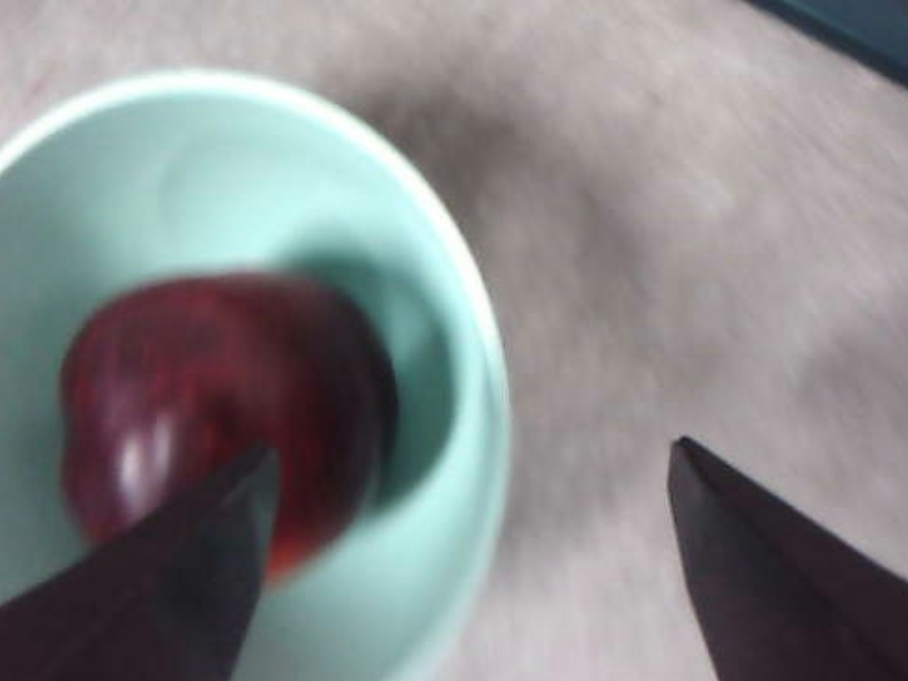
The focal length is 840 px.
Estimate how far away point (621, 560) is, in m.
0.178
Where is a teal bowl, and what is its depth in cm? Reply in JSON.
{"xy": [166, 174], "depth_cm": 18.1}
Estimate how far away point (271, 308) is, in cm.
15.6
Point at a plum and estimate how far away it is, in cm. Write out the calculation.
Pixel: (191, 370)
Edge pixels: (61, 378), (389, 451)
Apparent span = sqrt((389 - 61)^2 + (451 - 378)^2) = 336 px
True span: about 6.3 cm
Depth = focal length * true span / apparent span = 840 * 6.3 / 336 = 15.8 cm
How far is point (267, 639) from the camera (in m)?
0.171
